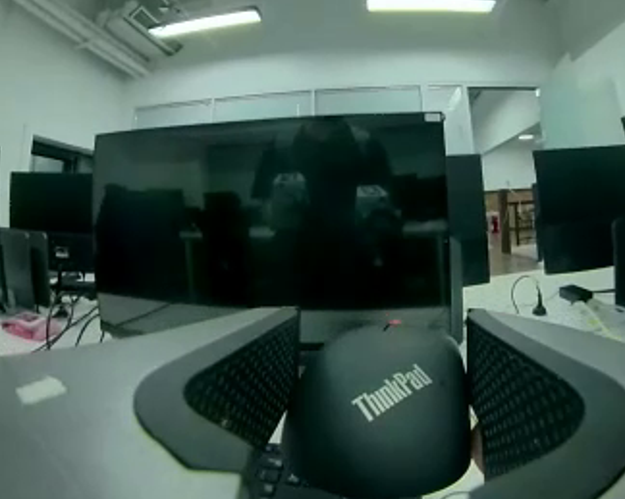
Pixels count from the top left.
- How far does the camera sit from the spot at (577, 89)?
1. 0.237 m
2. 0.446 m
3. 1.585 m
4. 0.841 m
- 3
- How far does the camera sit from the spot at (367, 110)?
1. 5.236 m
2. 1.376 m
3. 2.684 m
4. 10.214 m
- 3
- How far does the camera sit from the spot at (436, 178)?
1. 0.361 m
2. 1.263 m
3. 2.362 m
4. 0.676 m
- 1
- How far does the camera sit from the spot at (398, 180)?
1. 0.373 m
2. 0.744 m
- 1
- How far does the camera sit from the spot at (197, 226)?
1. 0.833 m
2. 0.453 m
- 2
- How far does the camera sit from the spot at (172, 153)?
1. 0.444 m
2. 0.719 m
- 1
